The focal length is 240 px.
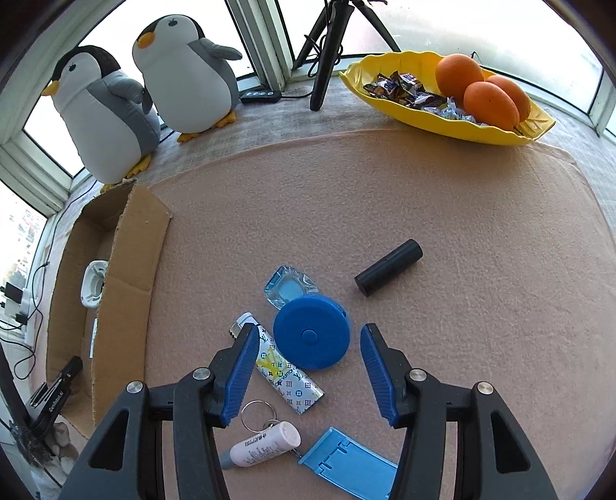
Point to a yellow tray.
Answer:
(501, 131)

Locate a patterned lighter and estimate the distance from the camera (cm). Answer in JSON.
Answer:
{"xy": [289, 381], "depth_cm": 14.5}

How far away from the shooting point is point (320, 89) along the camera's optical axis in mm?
240

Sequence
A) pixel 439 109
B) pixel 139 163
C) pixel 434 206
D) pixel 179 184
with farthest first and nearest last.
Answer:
pixel 139 163, pixel 179 184, pixel 439 109, pixel 434 206

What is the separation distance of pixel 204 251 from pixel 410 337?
190 mm

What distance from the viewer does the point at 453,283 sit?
0.156m

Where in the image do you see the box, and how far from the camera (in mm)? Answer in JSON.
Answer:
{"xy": [127, 269], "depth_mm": 167}

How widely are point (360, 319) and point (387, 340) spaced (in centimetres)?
2.5

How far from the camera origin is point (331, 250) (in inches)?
7.27

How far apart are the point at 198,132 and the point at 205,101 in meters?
0.055

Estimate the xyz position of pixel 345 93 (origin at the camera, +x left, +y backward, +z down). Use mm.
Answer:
(-52, -273, -250)

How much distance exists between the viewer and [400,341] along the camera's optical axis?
0.493ft

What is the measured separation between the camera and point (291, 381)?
0.475ft

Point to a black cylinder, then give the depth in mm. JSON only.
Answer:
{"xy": [389, 265], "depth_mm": 156}

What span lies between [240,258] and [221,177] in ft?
0.369

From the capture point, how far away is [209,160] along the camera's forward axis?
266 mm

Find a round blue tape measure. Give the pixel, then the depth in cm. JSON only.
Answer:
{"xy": [312, 335], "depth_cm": 14.3}

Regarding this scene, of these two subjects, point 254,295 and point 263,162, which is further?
point 263,162

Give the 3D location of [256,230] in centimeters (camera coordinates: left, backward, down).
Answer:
(4.6, -20.5, -3.2)

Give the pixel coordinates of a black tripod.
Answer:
[327, 50]

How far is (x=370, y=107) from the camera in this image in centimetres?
25.1

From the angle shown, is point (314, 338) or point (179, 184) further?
point (179, 184)

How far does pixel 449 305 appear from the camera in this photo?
0.151 metres
